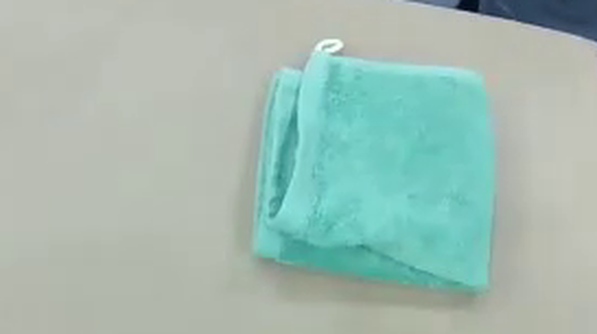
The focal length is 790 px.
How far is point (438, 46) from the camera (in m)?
0.641
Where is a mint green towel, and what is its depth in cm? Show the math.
Position in the image: (375, 173)
Endpoints: (262, 155), (492, 183)
Apparent size = sqrt((492 - 262)^2 + (183 - 155)^2) = 232 px
Physical size: about 17.7 cm
Distance = focal length * physical size / apparent size = 790 * 17.7 / 232 = 60.3 cm
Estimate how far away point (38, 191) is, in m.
0.607
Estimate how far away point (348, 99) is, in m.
0.594
